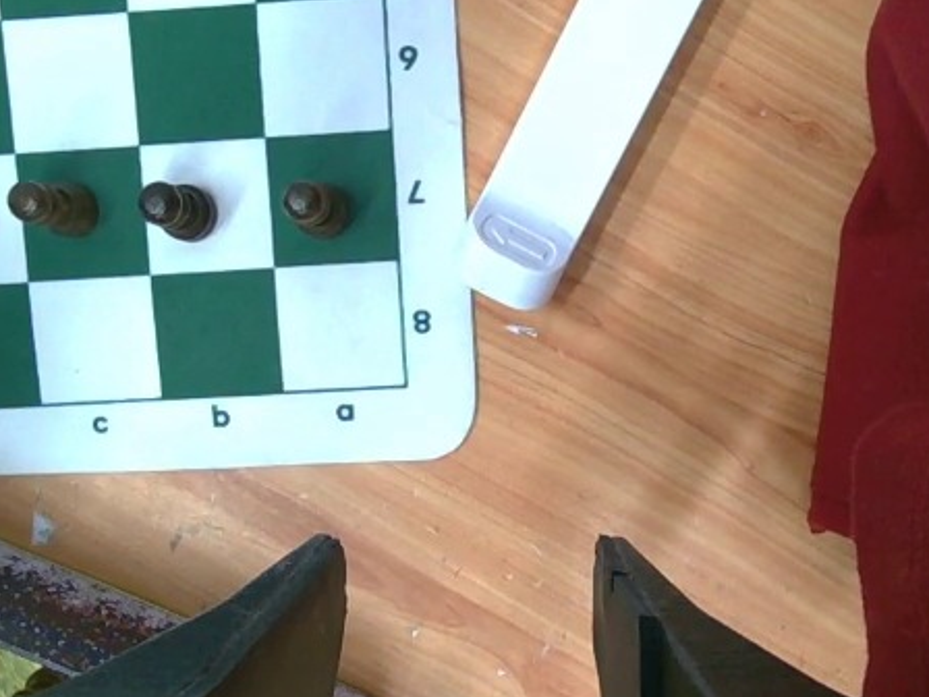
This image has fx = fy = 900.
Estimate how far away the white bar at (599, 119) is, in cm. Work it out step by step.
Actual size ≈ 3.0 cm
Endpoints: (535, 86), (636, 138)
Apparent size = √((636 - 535)² + (138 - 86)²) = 114 px
Distance = focal length × actual size / apparent size = 900 × 3.0 / 114 = 23.7 cm
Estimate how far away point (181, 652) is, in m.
0.093
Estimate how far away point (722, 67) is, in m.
0.251
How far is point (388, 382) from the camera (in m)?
0.264
